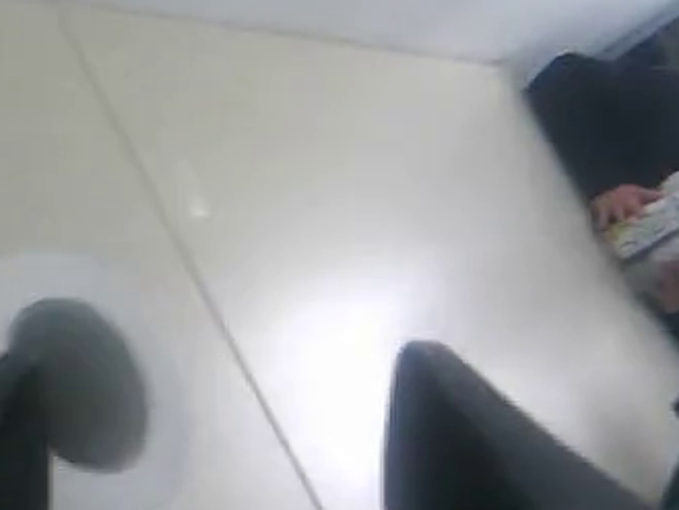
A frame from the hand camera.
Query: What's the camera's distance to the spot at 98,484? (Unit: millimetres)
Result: 245 millimetres
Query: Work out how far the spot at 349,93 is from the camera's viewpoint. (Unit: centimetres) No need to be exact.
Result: 123 centimetres
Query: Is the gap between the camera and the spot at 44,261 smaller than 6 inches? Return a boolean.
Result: false
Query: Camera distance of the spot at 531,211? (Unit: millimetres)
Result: 1534 millimetres
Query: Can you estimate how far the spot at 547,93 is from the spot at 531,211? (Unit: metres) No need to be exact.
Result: 0.53 metres
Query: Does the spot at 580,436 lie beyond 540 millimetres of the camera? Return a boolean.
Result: true
